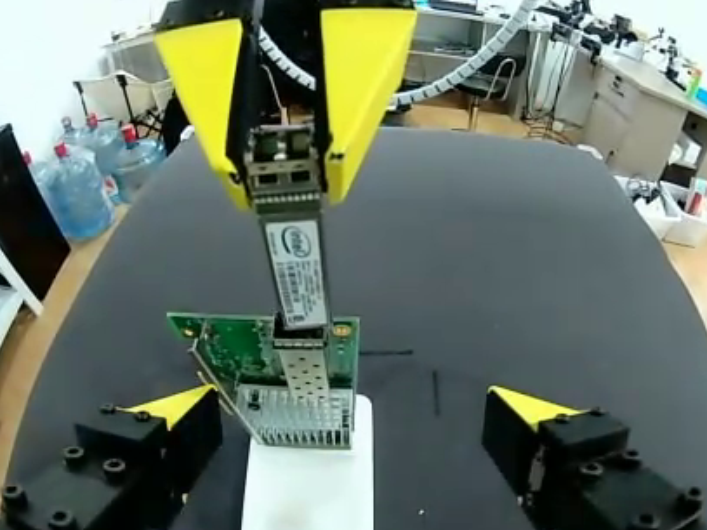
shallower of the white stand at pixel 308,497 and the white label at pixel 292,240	the white label
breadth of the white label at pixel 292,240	1.2 centimeters
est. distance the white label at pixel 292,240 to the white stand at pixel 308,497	18.0 centimeters
